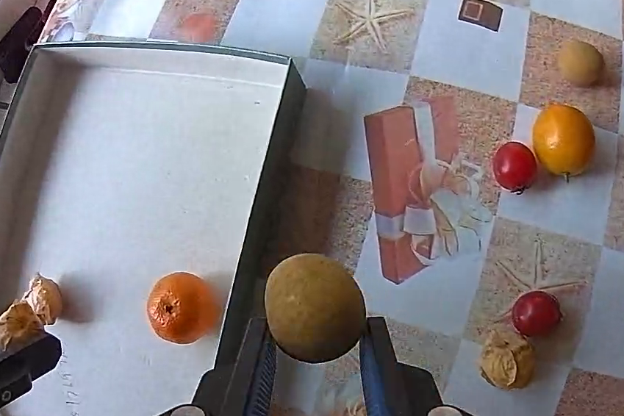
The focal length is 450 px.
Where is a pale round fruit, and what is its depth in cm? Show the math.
Pixel: (314, 308)
Edges: (306, 254), (324, 362)
Size in pixels = sqrt((324 - 306)^2 + (362 - 254)^2) = 109 px
Actual size: about 2.7 cm
Distance from the camera = focal length * actual size / size in pixels = 450 * 2.7 / 109 = 11.1 cm
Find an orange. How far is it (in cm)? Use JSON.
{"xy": [564, 135], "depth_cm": 18.7}
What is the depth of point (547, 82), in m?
0.220
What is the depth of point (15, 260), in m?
0.271
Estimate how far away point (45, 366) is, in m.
0.155
